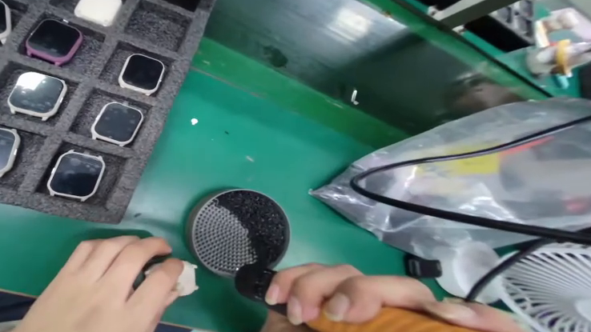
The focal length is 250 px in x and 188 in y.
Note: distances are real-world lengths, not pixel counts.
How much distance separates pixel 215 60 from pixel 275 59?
9.5 cm

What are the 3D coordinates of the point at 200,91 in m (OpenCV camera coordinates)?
(-0.098, -0.115, 0.284)

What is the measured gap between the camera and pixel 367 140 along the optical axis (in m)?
0.475

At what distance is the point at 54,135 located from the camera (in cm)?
13.8

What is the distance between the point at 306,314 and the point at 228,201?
0.436ft

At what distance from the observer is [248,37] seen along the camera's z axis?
1.153 feet

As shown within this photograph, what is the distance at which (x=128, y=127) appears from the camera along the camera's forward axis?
186 mm

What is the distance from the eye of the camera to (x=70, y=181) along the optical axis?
5.81 inches

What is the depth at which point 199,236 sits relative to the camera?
0.823 ft

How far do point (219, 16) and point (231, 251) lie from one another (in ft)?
1.262

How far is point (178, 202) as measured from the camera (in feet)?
0.830

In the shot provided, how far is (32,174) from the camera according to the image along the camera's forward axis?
0.413ft

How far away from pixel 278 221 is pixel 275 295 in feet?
0.389

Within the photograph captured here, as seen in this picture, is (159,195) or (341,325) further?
(159,195)

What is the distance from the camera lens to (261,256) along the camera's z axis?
295 millimetres

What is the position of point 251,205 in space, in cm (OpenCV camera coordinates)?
(-4.2, 5.6, 28.5)

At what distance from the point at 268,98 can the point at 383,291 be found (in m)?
0.275

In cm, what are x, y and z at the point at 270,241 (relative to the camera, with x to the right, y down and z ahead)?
(-2.5, 10.5, 29.8)

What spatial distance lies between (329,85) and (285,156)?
6.93 inches
